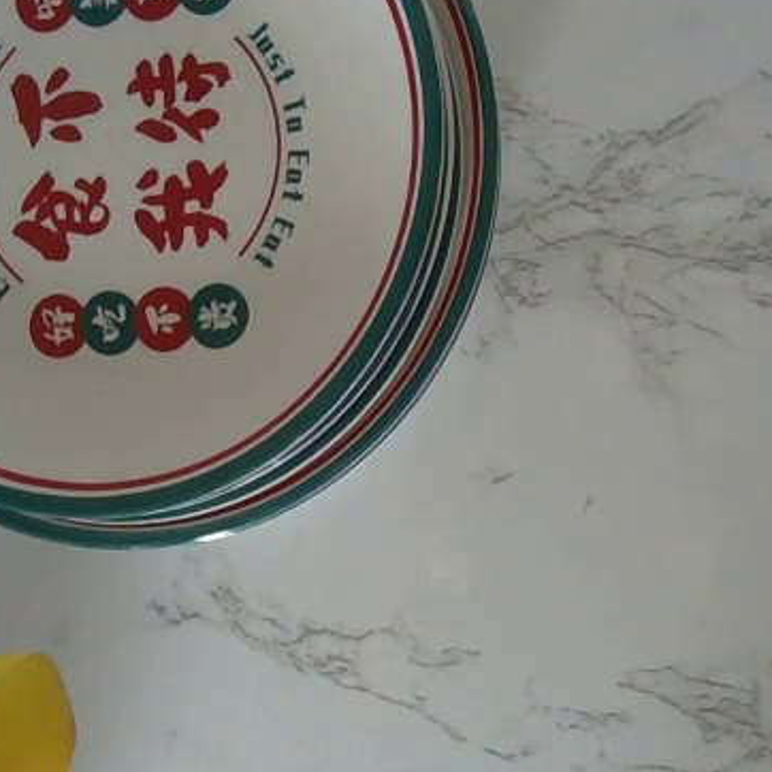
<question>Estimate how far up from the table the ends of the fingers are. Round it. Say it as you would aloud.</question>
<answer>Fourteen centimetres.</answer>
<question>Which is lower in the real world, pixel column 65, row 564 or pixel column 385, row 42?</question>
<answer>Pixel column 65, row 564.</answer>
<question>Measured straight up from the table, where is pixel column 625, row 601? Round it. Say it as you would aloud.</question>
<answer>Zero centimetres.</answer>
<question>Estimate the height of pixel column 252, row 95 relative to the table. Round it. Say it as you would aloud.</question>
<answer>Three centimetres.</answer>
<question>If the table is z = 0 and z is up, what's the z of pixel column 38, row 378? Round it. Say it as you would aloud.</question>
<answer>Three centimetres.</answer>
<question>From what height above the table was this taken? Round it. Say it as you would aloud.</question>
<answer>Twenty-three centimetres.</answer>
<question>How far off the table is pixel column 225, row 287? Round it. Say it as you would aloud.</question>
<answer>Three centimetres.</answer>
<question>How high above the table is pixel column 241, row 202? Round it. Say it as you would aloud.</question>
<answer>Three centimetres.</answer>
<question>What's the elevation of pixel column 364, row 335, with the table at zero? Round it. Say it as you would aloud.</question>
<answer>Four centimetres.</answer>
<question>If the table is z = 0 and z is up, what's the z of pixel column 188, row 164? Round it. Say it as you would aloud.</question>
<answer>Three centimetres.</answer>
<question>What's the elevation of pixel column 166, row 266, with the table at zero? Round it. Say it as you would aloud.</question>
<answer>Three centimetres.</answer>
